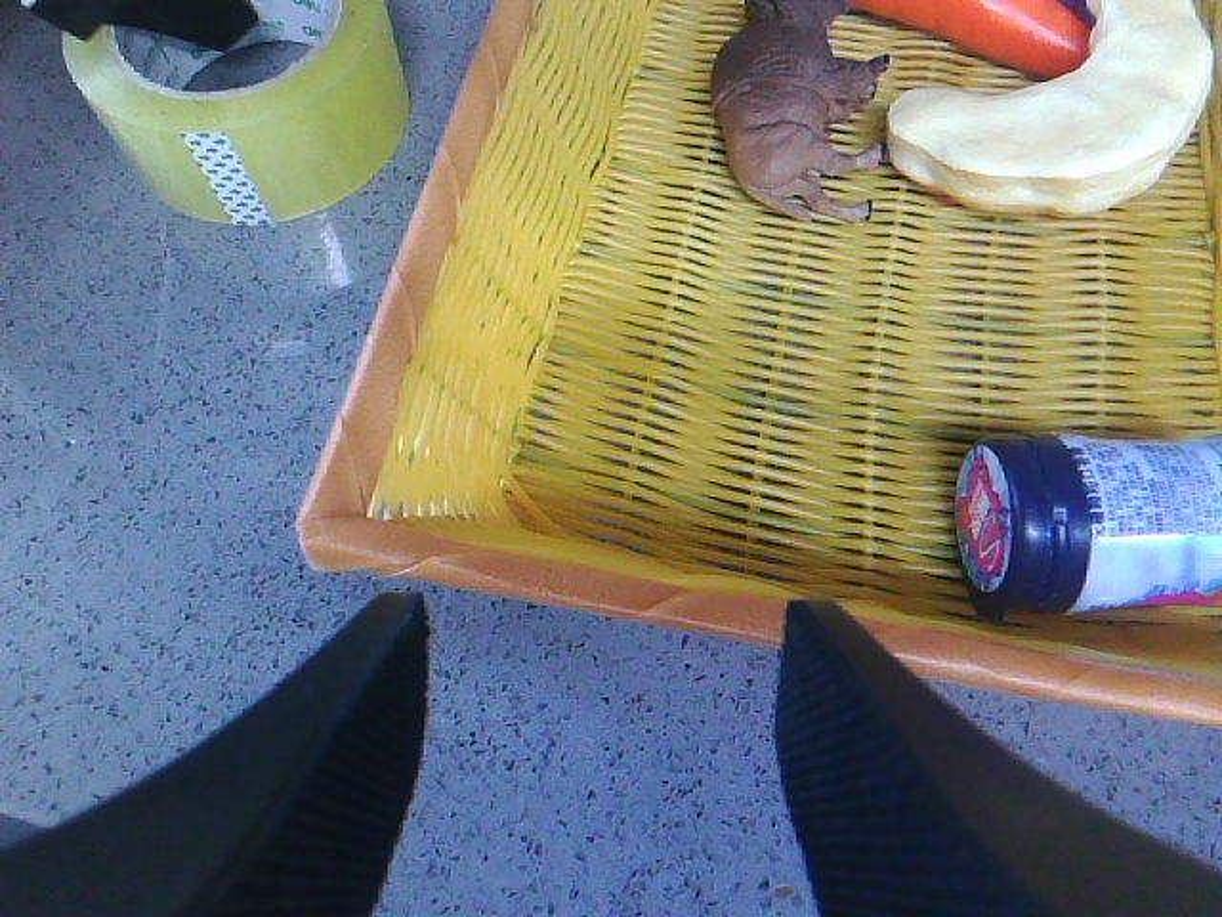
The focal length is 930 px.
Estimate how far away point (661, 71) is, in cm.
31.9
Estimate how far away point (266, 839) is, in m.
0.065
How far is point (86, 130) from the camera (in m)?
0.341
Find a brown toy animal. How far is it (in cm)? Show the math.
Location: (793, 106)
Endpoints: (715, 110), (858, 110)
Size in the image = 858 − 715 = 143 px
Physical size ≈ 4.5 cm
Distance from the camera = focal length × physical size / size in the image = 930 × 4.5 / 143 = 29.3 cm
